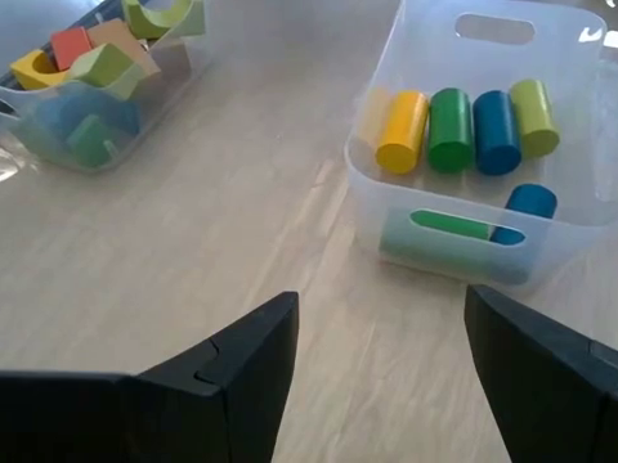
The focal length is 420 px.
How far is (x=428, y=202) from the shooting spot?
200 mm

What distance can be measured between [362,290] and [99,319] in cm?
16.0

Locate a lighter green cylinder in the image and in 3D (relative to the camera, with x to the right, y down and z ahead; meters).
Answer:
(533,115), at (0.160, -0.083, 0.289)

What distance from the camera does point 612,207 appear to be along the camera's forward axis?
0.908 feet

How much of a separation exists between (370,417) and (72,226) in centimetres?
23.5

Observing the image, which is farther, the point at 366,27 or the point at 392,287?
the point at 366,27

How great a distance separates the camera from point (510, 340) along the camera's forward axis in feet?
0.263

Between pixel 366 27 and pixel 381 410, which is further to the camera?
pixel 366 27

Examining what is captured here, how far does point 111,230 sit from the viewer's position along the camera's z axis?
0.293 meters

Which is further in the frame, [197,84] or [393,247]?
[197,84]

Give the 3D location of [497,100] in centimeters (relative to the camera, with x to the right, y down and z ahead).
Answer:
(13.8, -9.5, 29.7)

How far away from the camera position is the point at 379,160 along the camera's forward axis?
29.6 cm

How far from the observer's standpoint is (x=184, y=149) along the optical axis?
33.5 cm

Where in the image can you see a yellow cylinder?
[401,129]

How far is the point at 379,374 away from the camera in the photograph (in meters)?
0.226

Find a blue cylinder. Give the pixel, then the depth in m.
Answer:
(495, 129), 0.283 m

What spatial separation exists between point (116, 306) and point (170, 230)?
0.060 m

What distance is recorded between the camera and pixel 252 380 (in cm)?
6.8

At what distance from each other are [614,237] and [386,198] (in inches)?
6.88

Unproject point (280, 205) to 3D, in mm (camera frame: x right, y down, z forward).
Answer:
(-20, -19, 298)
